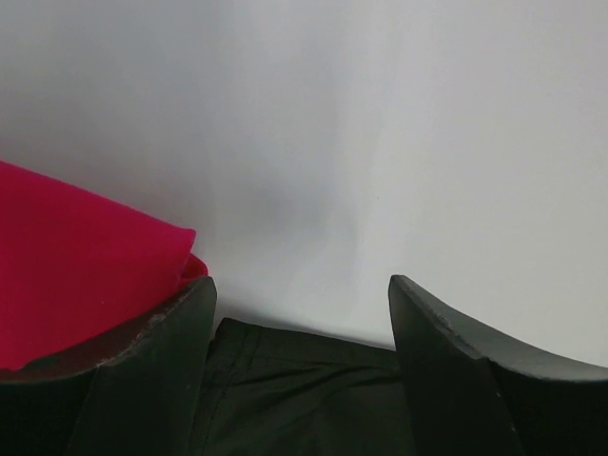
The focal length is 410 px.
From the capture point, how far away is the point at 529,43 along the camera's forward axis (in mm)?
199

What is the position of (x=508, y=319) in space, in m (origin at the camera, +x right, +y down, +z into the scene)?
(0.113, 0.051, 0.225)

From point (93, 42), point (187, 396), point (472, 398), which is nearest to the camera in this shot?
point (472, 398)

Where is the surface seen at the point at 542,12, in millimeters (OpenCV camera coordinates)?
(115, -104, 198)

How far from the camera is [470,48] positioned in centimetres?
18.8

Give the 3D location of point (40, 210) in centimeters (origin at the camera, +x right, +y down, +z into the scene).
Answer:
(-8.1, -0.6, 12.6)

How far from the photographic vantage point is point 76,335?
0.133 metres

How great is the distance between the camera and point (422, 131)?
18.7cm

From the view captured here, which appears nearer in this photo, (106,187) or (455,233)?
(106,187)

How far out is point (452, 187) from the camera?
198 millimetres

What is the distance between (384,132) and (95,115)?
0.374 ft

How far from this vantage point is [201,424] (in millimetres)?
178

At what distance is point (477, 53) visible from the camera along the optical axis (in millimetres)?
190

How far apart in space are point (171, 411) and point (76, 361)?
3.7 cm

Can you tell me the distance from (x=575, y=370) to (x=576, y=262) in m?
0.203

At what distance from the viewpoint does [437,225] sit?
0.654 ft

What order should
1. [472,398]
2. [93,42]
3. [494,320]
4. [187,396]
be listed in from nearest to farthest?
[472,398], [187,396], [93,42], [494,320]

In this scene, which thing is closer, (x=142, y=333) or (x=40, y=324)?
(x=142, y=333)

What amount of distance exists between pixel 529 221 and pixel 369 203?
97 mm

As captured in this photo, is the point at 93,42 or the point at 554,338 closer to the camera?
the point at 93,42

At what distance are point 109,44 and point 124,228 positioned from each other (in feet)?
0.210

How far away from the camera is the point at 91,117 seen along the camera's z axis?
14.3cm
